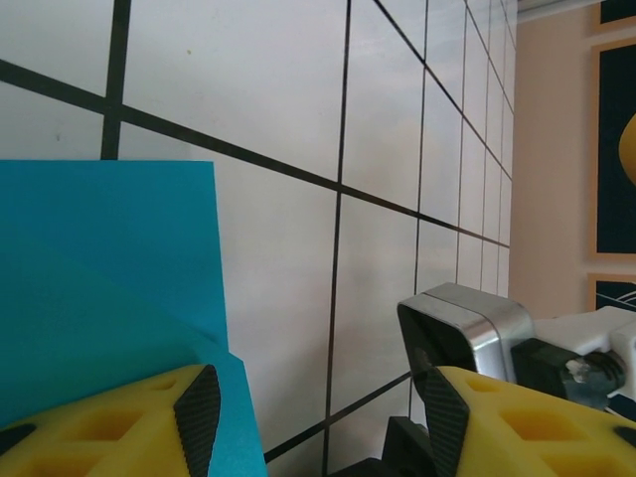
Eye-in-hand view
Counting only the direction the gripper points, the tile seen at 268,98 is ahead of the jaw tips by 7.0 centimeters.
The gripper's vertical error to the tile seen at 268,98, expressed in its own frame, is 5.6 centimeters up.
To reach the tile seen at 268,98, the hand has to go left.
